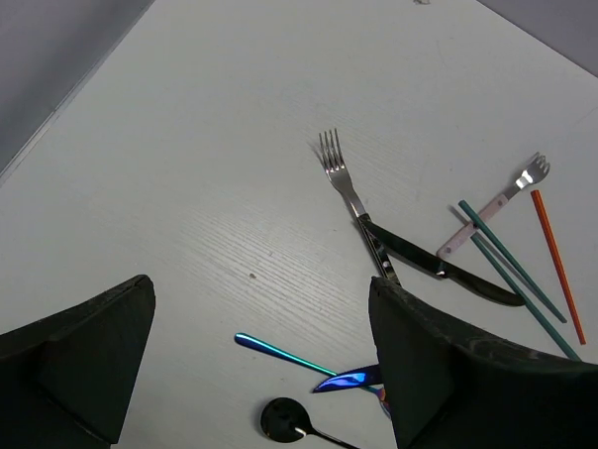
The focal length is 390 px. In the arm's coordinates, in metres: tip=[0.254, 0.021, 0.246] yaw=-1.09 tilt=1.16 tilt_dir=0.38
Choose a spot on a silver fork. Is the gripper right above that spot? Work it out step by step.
Silver fork: pixel (346, 182)
Spot straight below the gripper: (213, 321)
Error right in the image ≈ 0.137 m
Error up in the image ≈ 0.152 m
Image right, in the arm's axes = (cos(yaw), sin(yaw)) = (cos(-1.09), sin(-1.09)) = (0.462, -0.887)
Image up, in the arm's axes = (-sin(yaw), cos(yaw)) = (0.887, 0.462)
Move = error right × image right + error up × image up = 0.137 × (0.462, -0.887) + 0.152 × (0.887, 0.462) = (0.198, -0.051) m
Goal = tip + move = (0.254, 0.021) + (0.198, -0.051) = (0.452, -0.030) m
Length of the move = √(0.198² + (-0.051)²) = 0.204 m
Lined up (within 0.02 m)? 0.204 ≥ 0.02, so no
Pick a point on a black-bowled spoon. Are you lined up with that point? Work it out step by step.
Black-bowled spoon: pixel (286, 419)
Spot straight below the gripper: (213, 321)
Error right in the image ≈ 0.069 m
Error up in the image ≈ -0.088 m
Image right, in the arm's axes = (cos(yaw), sin(yaw)) = (cos(-1.09), sin(-1.09)) = (0.462, -0.887)
Image up, in the arm's axes = (-sin(yaw), cos(yaw)) = (0.887, 0.462)
Move = error right × image right + error up × image up = 0.069 × (0.462, -0.887) + (-0.088) × (0.887, 0.462) = (-0.046, -0.102) m
Goal = tip + move = (0.254, 0.021) + (-0.046, -0.102) = (0.208, -0.081) m
Length of the move = √((-0.046)² + (-0.102)²) = 0.112 m
Lined up (within 0.02 m)? 0.112 ≥ 0.02, so no
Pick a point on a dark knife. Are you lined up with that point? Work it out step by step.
Dark knife: pixel (440, 262)
Spot straight below the gripper: (213, 321)
Error right in the image ≈ 0.241 m
Error up in the image ≈ 0.067 m
Image right, in the arm's axes = (cos(yaw), sin(yaw)) = (cos(-1.09), sin(-1.09)) = (0.462, -0.887)
Image up, in the arm's axes = (-sin(yaw), cos(yaw)) = (0.887, 0.462)
Move = error right × image right + error up × image up = 0.241 × (0.462, -0.887) + 0.067 × (0.887, 0.462) = (0.171, -0.183) m
Goal = tip + move = (0.254, 0.021) + (0.171, -0.183) = (0.425, -0.162) m
Length of the move = √(0.171² + (-0.183)²) = 0.250 m
Lined up (within 0.02 m)? 0.250 ≥ 0.02, so no
